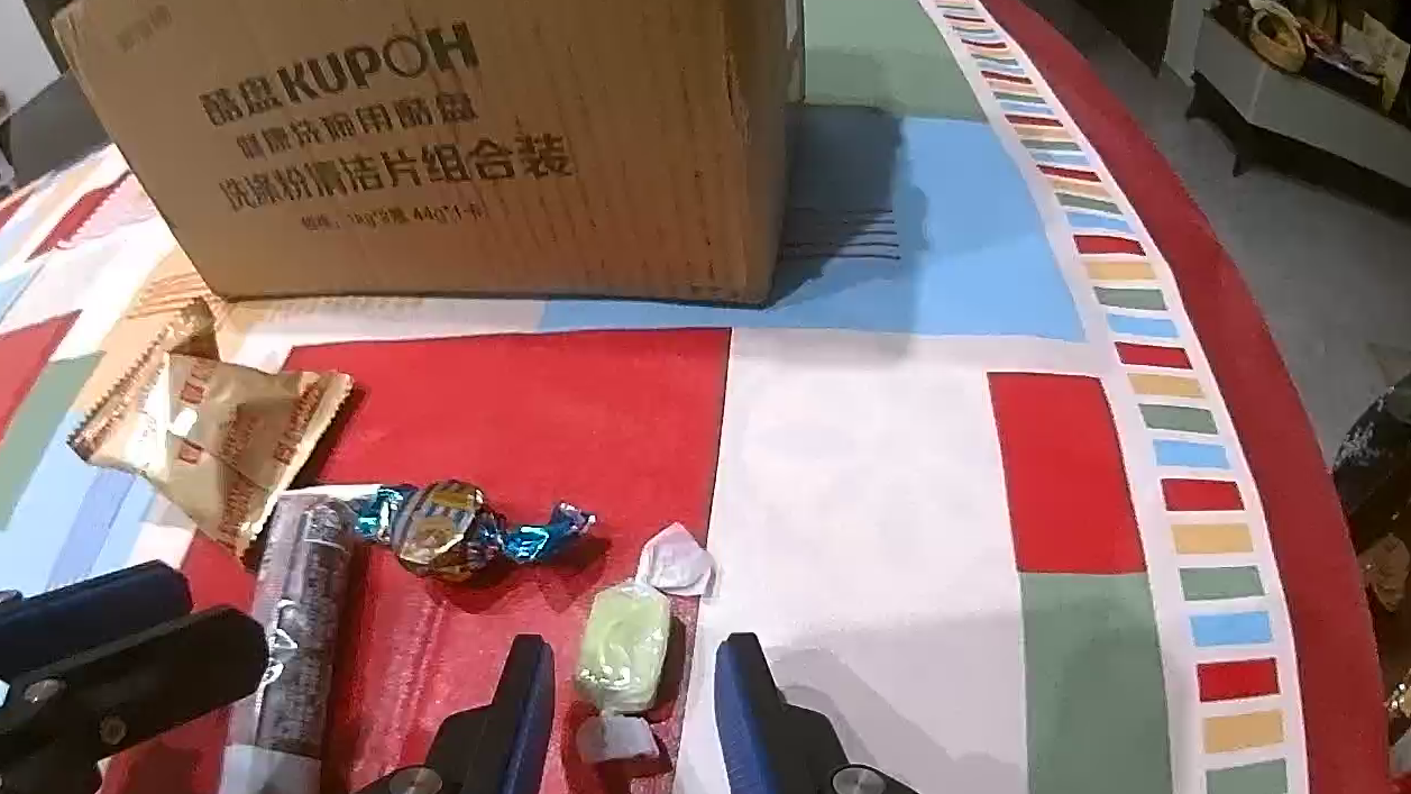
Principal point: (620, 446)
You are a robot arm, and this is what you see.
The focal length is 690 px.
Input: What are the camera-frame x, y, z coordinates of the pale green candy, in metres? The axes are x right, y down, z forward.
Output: (0.000, 0.031, 0.140)
